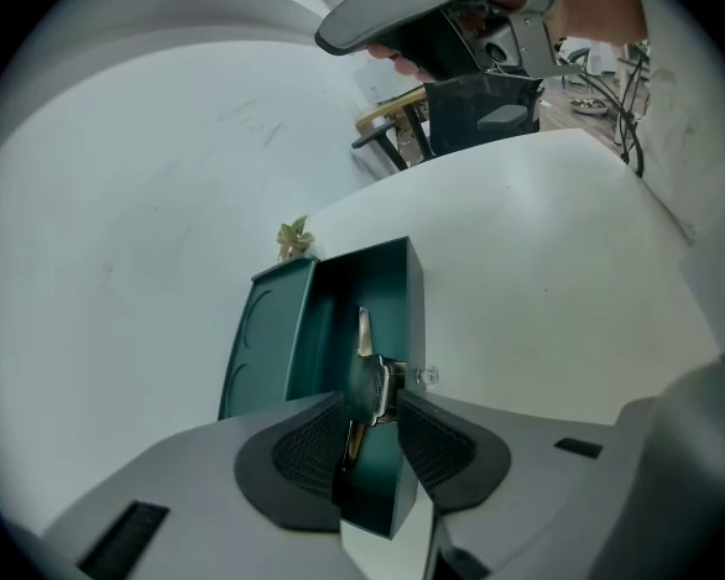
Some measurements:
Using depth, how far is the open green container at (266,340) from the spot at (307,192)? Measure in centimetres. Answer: 40.7
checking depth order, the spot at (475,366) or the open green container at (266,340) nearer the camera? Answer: spot at (475,366)
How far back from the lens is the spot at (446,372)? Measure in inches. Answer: 5.8
